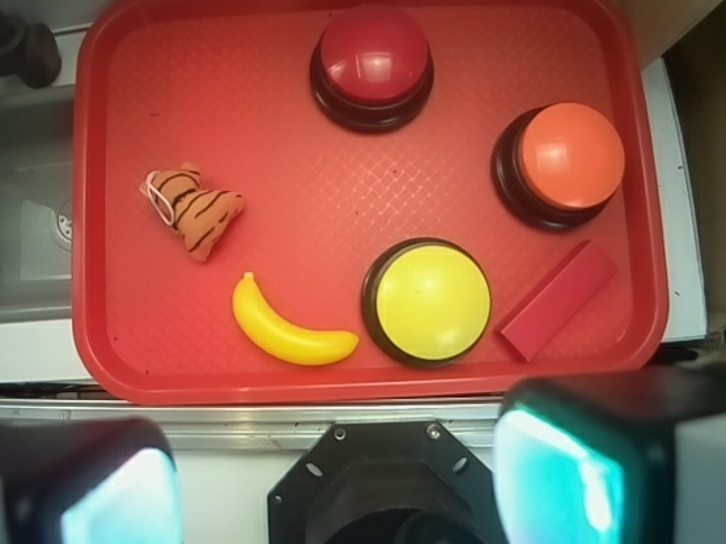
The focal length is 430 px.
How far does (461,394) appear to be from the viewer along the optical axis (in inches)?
11.40

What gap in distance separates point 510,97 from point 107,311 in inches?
13.01

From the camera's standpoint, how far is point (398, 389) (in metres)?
0.285

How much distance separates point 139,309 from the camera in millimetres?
291

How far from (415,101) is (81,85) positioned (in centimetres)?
24.2

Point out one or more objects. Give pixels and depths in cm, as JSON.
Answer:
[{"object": "tray", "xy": [115, 313], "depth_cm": 29.0}, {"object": "plush", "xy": [195, 207], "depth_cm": 26.8}]

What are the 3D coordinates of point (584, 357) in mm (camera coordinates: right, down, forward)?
(158, 61, 306)

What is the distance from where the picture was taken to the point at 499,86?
0.325 metres

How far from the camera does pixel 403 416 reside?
286 millimetres

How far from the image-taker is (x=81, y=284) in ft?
0.919

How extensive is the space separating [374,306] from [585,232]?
16.7 cm

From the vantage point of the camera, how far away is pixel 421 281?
0.898 ft

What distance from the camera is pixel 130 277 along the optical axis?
29.3 centimetres

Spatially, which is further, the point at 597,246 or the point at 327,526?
the point at 597,246

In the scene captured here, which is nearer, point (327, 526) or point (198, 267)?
point (327, 526)

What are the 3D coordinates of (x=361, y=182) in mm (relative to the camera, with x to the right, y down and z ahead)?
(-1, -64, 309)

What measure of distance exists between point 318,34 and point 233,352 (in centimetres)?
24.1
